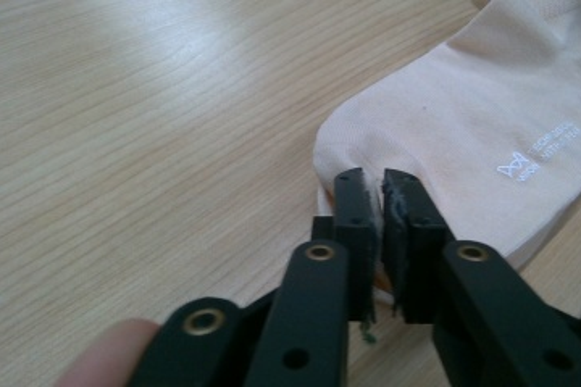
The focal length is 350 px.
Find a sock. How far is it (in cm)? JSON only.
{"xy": [501, 118], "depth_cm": 14.5}
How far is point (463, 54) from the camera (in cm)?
16.6
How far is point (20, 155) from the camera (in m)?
0.141
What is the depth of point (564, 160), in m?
0.133
